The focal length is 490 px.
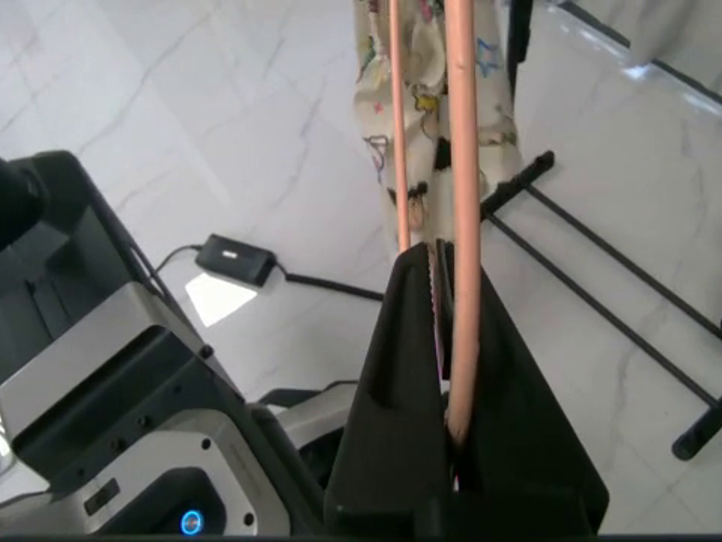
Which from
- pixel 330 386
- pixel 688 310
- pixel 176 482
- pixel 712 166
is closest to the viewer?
pixel 176 482

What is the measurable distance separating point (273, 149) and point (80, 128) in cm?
75.7

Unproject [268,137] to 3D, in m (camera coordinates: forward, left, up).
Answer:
(1.597, 0.296, 0.430)

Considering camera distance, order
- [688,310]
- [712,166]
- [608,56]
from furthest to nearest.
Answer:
1. [608,56]
2. [712,166]
3. [688,310]

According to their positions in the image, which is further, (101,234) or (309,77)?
(309,77)

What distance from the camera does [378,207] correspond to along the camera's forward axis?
1.38 meters

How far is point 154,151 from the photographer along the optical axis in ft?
5.44

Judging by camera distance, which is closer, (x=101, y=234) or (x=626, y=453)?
(x=101, y=234)

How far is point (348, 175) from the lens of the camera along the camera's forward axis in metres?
1.47

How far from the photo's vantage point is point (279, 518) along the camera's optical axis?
31.9 cm

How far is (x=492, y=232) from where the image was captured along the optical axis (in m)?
1.28

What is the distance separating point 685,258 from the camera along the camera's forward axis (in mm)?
1148

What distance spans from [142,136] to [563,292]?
1.45m

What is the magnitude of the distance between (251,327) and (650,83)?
1374 mm

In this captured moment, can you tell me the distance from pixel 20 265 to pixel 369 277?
0.90 metres

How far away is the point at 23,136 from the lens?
1.82m

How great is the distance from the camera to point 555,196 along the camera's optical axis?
1.30 metres

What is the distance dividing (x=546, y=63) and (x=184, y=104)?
4.086 feet

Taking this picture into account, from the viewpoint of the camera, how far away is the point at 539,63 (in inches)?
61.08

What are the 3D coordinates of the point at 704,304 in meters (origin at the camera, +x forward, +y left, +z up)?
(1.083, -0.808, -0.080)

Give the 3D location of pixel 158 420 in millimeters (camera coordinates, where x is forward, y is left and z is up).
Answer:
(371, 150, -112)

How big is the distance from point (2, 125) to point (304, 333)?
1511 millimetres

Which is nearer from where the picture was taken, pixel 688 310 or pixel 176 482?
pixel 176 482
